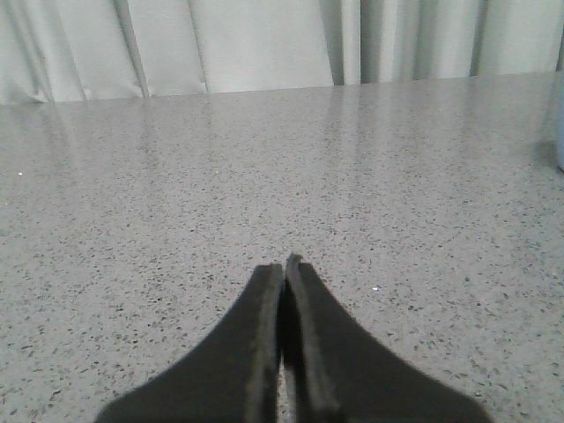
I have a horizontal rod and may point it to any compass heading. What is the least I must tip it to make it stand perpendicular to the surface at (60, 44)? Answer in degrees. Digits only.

3

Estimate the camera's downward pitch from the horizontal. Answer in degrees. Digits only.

29

